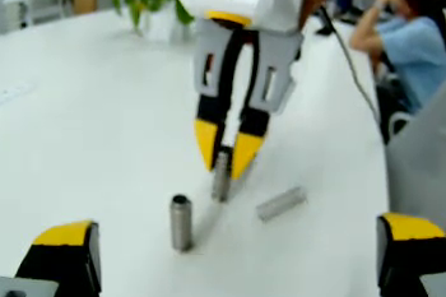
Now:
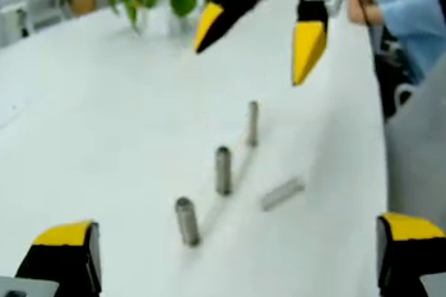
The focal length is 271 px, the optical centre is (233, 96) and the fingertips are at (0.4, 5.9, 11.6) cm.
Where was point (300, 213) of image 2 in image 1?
[299, 224]
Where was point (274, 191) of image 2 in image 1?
[272, 201]
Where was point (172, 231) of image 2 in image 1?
[167, 229]
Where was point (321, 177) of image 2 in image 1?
[321, 191]
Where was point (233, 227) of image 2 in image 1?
[230, 235]
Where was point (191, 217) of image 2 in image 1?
[187, 217]
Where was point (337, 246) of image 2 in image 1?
[337, 260]
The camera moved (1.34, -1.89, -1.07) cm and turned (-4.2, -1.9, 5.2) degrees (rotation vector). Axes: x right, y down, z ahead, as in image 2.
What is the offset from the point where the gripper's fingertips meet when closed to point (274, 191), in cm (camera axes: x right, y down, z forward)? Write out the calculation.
In image 1: (272, 201)
Lens distortion: small
Corrected for the turn = (272, 201) rotated by (4.2, 1.9, -5.2) degrees = (288, 175)
Disparity in y = 175 − 191 = -16 px
Pixels from centre = 175 − 96 = 79 px
Depth = (focal length × move down − pixels from centre × move ahead) ÷ disparity = (271 × (-1.89) − 79 × (-1.07)) ÷ (-16) = (-512.19 − (-84.53)) ÷ (-16) = -427.66 ÷ (-16) = 26.7 cm
Right of the camera ≈ 4.3 cm
Down from the camera ≈ 9.9 cm
From the fingertips = (right, down, depth) − fingertips = (4.3, 9.9, 26.7) − (0.4, 5.9, 11.6) = (3.9, 4.0, 15.1) cm
If I closed now, would that point be between the fingertips? no
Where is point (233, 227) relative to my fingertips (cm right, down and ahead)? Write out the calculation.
In image 1: (230, 235)
Lens distortion: noticeable, but triangulation still works here
Corrected for the turn = (230, 235) rotated by (4.2, 1.9, -5.2) degrees = (250, 210)
Disparity in x = 250 − 233 = 17 px
Pixels from centre = 250 − 233 = 17 px
Depth = (focal length × move right − pixels from centre × move ahead) ÷ disparity = (271 × 1.34 − 17 × (-1.07)) ÷ 17 = (363.14 − (-18.19)) ÷ 17 = 381.33 ÷ 17 = 22.4 cm
Right of the camera ≈ 0.0 cm
Down from the camera ≈ 11.8 cm
From the fingertips = (right, down, depth) − fingertips = (0.0, 11.8, 22.4) − (0.4, 5.9, 11.6) = (-0.4, 5.9, 10.8) cm
If I closed now, would that point be between the fingertips? no
